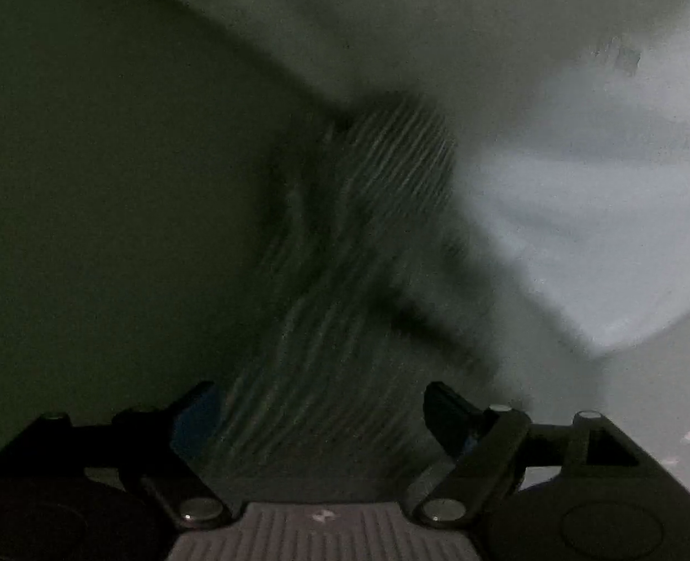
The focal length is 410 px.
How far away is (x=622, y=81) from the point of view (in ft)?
1.055

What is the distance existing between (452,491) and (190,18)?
1.406 feet

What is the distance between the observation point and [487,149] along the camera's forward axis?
44.3cm

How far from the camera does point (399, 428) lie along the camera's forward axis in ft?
0.854

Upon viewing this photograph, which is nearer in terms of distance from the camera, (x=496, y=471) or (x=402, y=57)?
(x=496, y=471)

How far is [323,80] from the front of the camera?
386 millimetres

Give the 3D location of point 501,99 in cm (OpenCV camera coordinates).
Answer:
(16.5, -18.9, 37.9)

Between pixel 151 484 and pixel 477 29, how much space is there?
402 millimetres

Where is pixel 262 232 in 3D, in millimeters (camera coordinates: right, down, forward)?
(-64, -38, 318)

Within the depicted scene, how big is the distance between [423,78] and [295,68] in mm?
128

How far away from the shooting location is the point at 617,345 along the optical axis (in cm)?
73.4

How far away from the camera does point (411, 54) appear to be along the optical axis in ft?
1.140

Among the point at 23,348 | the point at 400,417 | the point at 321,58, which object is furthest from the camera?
the point at 321,58

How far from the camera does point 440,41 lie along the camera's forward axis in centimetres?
33.2

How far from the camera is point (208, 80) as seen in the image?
1.067 ft

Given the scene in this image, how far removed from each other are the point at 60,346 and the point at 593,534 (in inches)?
9.99

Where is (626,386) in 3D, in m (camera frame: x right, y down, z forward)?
(0.583, 0.215, 0.683)

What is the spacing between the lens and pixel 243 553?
0.050 m

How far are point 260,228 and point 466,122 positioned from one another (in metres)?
0.257

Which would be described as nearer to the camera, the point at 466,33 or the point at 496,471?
the point at 496,471

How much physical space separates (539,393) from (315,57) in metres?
0.528

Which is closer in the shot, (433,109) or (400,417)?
(400,417)

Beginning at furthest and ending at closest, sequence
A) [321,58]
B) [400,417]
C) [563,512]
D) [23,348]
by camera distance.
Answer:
[321,58], [400,417], [23,348], [563,512]
